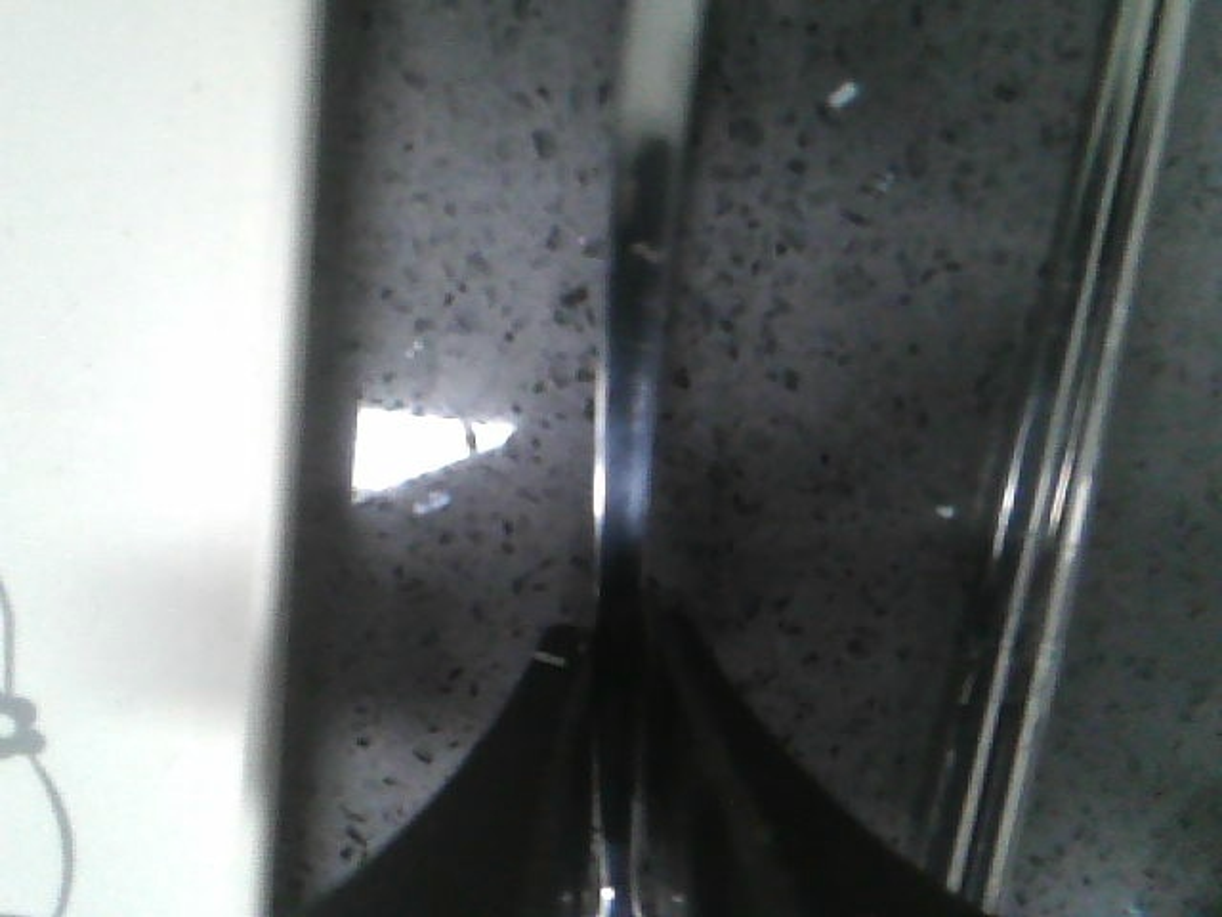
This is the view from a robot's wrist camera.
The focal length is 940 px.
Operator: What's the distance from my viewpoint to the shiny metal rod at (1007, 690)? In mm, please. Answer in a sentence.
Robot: The shiny metal rod at (1007, 690) lies at roughly 129 mm from the camera.
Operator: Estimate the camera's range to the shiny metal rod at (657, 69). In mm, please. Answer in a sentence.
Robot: Seen from the camera, the shiny metal rod at (657, 69) lies at a depth of 114 mm.
